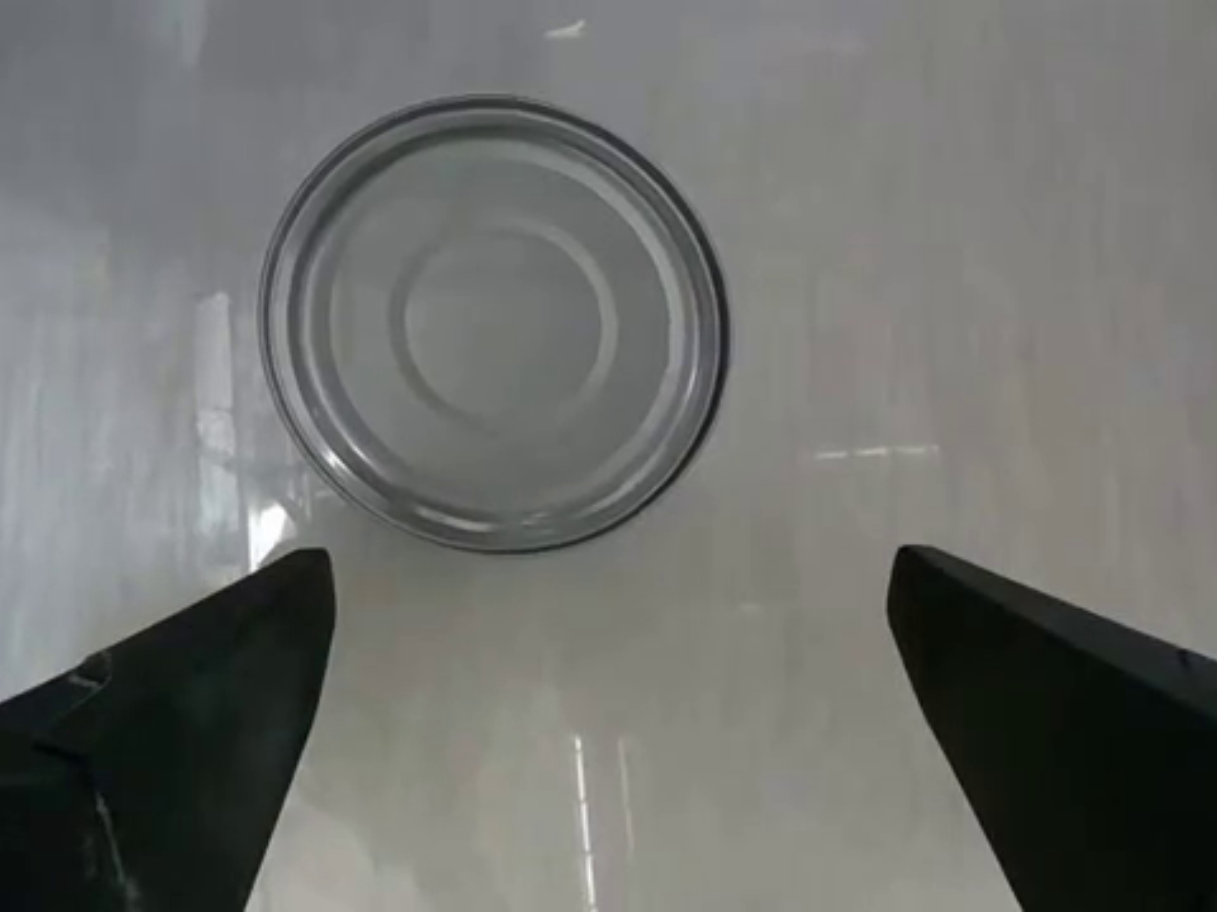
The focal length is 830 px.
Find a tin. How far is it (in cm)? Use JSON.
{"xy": [495, 315], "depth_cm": 19.0}
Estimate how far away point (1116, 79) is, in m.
0.23
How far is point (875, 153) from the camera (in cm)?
21.4
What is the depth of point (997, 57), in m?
0.23
